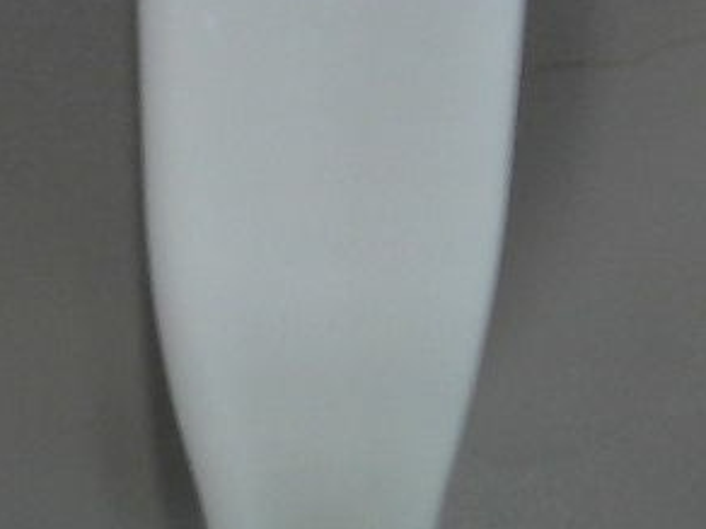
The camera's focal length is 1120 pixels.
I'd like the distance from the camera to the spot at pixel (501, 148).
Options: 40.5 cm | 16.8 cm | 26.1 cm

16.8 cm

If I'm looking through this camera, how far away is the spot at pixel (595, 201)?
Options: 19.0 cm | 34.3 cm

19.0 cm

I want the depth gap: how far behind the spot at pixel (424, 237) is the spot at pixel (675, 503)?
Options: 9.4 cm | 4.8 cm | 2.5 cm | 1.3 cm

4.8 cm

I want to know how far the spot at pixel (105, 288) is from the camera.
Options: 18.3 cm | 30.7 cm | 51.3 cm | 11.0 cm

18.3 cm

What's the camera depth reading for the spot at pixel (170, 419)?
Options: 13.3 cm | 19.3 cm

19.3 cm

Depth of the spot at pixel (644, 88) from the viewer?
Options: 10.0 cm | 34.2 cm | 18.5 cm | 5.4 cm

18.5 cm

Please estimate how far the spot at pixel (424, 237) lies from the spot at pixel (595, 201).
Options: 6.7 cm | 11.0 cm | 4.1 cm

4.1 cm

What distance separates the spot at pixel (105, 288) from the spot at pixel (675, 503)?
Options: 38.8 cm | 25.5 cm | 16.7 cm | 10.9 cm

10.9 cm

